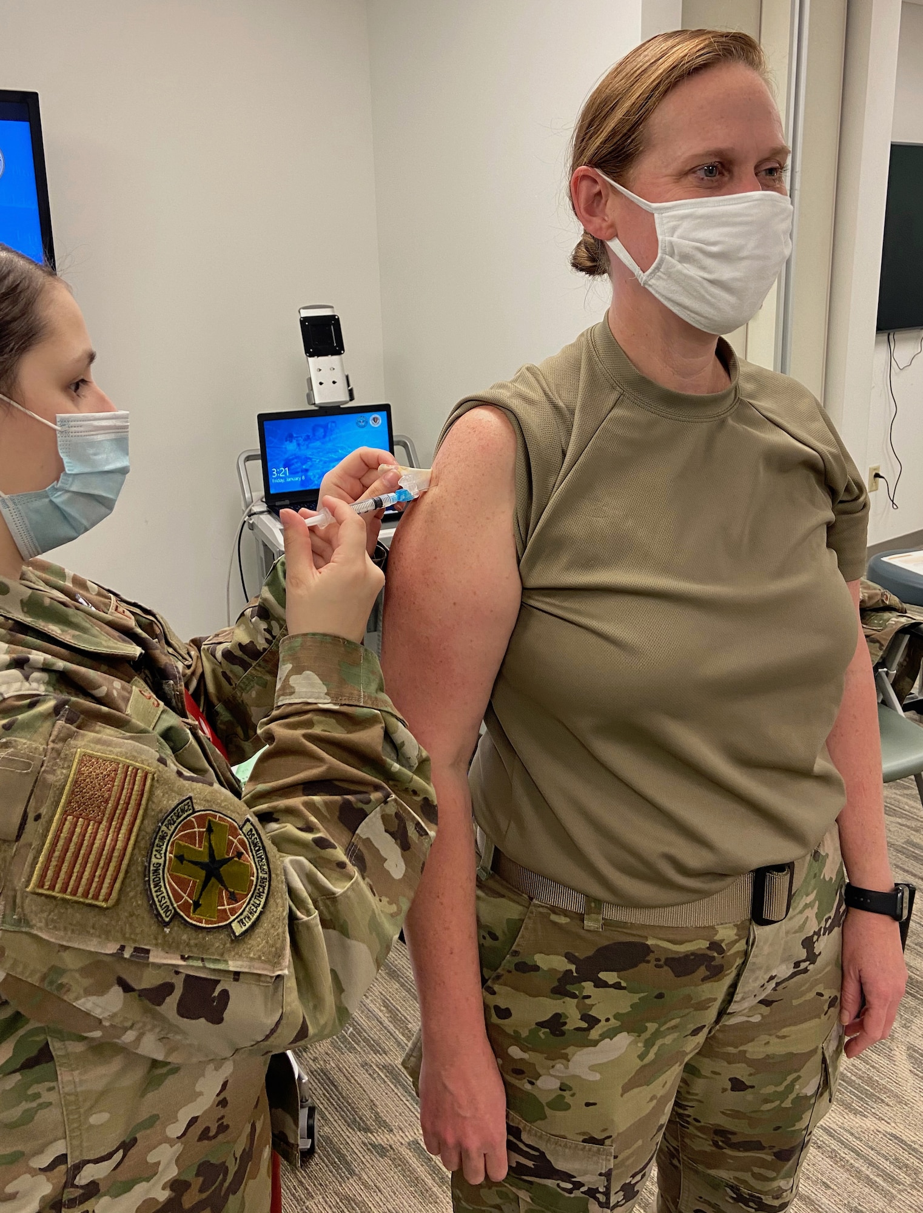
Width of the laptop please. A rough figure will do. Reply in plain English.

Around 1 ft, I'd say.

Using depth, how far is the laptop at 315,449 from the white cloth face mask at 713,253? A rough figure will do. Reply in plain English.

Best guess: 6 ft.

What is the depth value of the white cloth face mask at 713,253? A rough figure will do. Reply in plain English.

It's 4 ft away.

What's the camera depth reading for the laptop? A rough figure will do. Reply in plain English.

Roughly 10 ft.

